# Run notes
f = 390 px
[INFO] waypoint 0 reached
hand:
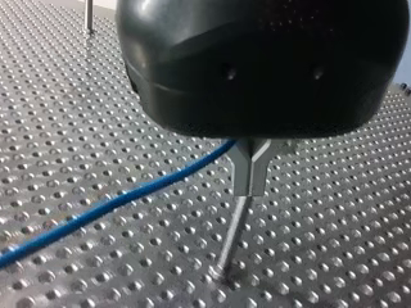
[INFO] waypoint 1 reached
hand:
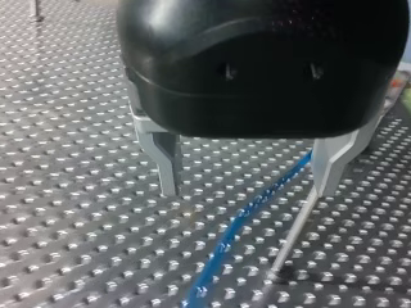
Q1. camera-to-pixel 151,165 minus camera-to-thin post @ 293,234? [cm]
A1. 10.1

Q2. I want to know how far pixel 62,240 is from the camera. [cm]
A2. 27.7

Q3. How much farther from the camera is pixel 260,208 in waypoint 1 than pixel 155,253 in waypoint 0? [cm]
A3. 8.2

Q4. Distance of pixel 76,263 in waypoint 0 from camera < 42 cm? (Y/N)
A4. Y

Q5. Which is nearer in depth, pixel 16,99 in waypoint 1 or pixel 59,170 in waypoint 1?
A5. pixel 59,170 in waypoint 1

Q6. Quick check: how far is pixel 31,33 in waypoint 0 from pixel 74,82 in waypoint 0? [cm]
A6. 17.1

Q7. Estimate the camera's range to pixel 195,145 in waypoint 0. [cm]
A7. 38.9

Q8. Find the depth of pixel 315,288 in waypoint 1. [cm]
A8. 28.8

